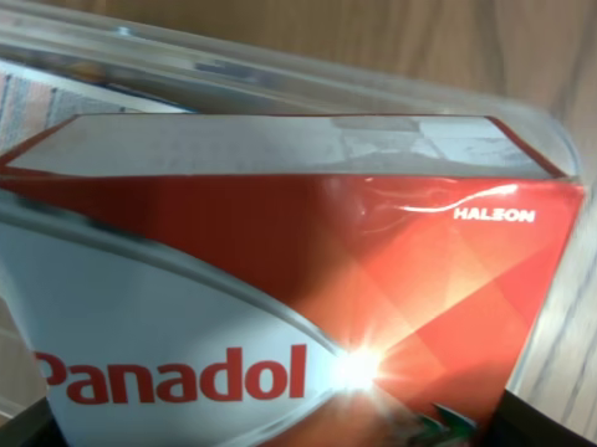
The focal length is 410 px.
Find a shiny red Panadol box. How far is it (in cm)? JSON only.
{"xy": [280, 271], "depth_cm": 5.3}
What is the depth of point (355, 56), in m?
0.194
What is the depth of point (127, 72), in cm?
22.0
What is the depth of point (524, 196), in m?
0.050
